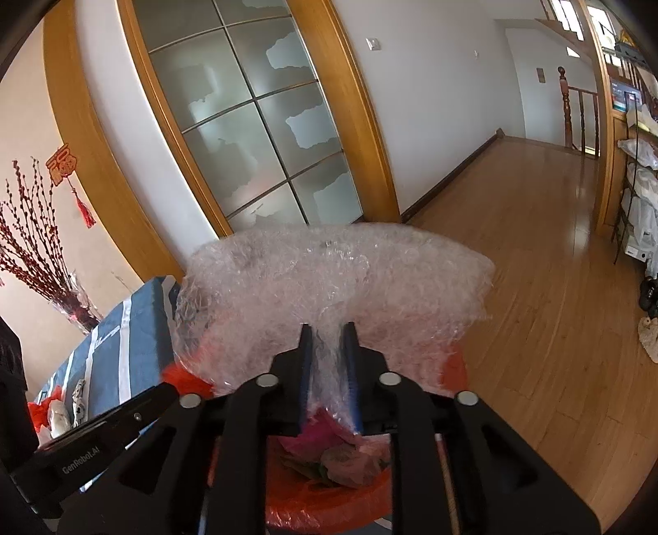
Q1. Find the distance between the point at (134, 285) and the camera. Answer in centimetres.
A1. 76.9cm

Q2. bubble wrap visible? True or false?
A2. true

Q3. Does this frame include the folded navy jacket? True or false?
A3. false

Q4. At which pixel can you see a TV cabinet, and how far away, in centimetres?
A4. not in view

